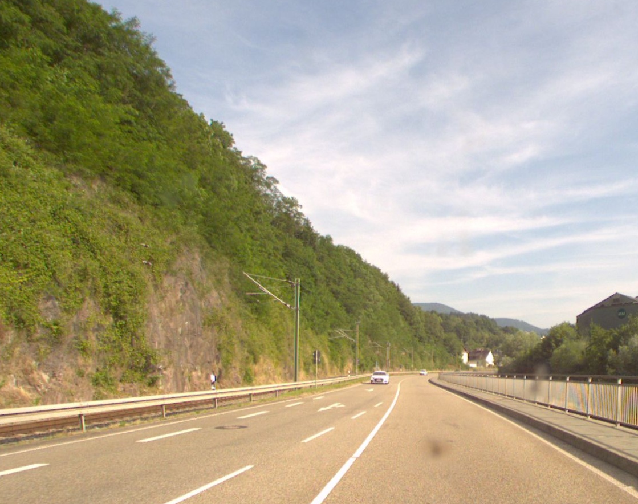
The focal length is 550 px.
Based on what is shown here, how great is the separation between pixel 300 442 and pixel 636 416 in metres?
7.10

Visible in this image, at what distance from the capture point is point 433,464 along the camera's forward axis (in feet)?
25.8

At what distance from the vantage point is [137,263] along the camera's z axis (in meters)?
32.6

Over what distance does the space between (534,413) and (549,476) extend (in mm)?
8295

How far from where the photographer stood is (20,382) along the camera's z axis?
22.4m

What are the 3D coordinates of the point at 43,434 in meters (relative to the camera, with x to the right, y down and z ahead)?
(-6.29, 4.28, 13.76)

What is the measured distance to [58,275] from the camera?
992 inches

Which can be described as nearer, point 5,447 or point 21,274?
point 5,447

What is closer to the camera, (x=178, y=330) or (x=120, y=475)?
(x=120, y=475)

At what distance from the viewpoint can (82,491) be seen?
7095mm

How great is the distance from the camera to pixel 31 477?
816 centimetres

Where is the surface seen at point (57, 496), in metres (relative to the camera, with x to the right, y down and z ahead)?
(-3.08, 2.91, 6.89)

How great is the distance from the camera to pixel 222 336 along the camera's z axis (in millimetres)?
42885

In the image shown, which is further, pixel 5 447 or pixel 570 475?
pixel 5 447

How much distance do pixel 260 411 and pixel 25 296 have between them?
10.8m

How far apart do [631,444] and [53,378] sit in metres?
22.5

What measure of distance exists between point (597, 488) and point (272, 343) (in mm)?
57279

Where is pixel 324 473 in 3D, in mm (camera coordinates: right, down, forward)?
(67, 3048, 7479)

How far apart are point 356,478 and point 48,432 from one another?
30.3 ft

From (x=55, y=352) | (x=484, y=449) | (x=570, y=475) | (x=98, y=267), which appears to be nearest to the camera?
(x=570, y=475)

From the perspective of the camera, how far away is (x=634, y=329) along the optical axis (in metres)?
61.5

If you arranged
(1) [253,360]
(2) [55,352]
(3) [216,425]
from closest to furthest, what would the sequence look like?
(3) [216,425]
(2) [55,352]
(1) [253,360]

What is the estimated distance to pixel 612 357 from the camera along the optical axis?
61.8 metres
